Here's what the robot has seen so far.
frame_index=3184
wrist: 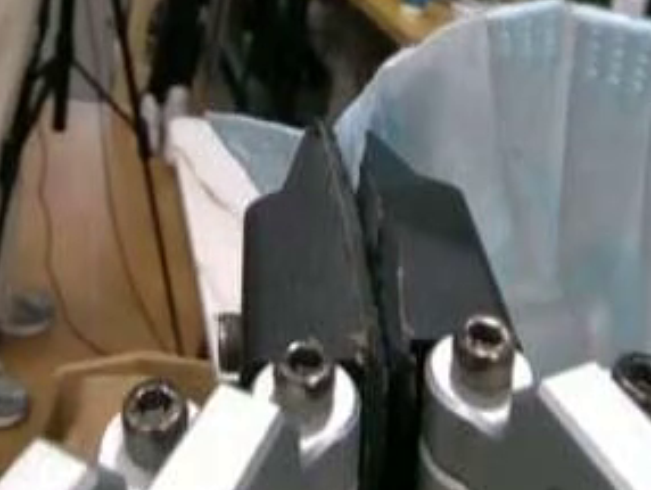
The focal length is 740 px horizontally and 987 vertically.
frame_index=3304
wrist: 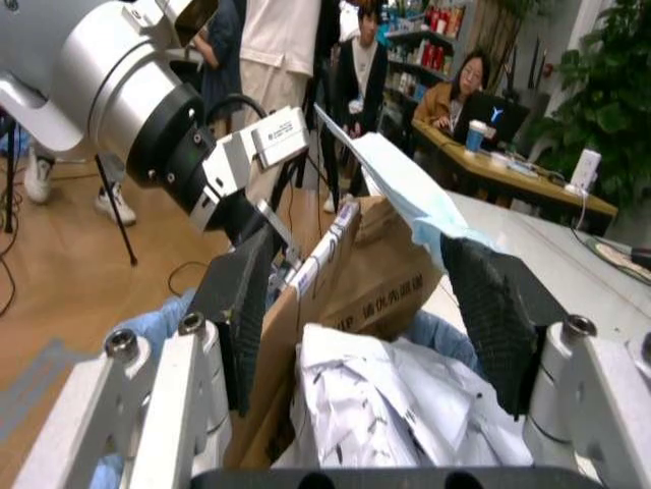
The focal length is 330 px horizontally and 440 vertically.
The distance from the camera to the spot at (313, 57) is 126 cm.
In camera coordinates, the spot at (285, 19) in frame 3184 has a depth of 257 cm.
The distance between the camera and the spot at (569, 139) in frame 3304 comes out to 233 cm.
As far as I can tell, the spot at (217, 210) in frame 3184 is 72 cm from the camera.
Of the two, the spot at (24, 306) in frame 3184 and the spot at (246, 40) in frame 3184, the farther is the spot at (246, 40) in frame 3184.
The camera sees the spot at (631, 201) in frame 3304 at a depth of 237 cm.
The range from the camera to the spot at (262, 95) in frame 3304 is 127 cm.
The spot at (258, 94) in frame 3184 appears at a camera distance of 277 cm.
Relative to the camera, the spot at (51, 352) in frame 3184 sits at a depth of 181 cm.
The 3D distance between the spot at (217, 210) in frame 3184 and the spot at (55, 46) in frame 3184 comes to 92 cm.
